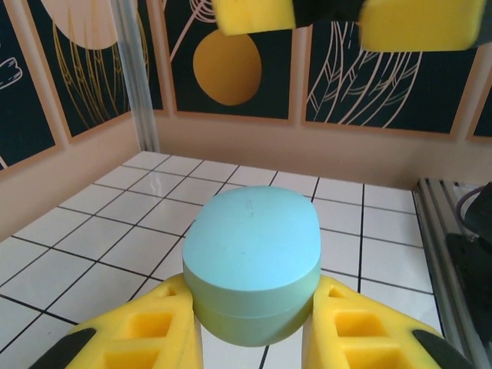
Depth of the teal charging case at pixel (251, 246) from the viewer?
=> Roughly 7.8 centimetres.
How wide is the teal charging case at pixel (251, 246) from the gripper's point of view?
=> It's about 3.5 centimetres across.
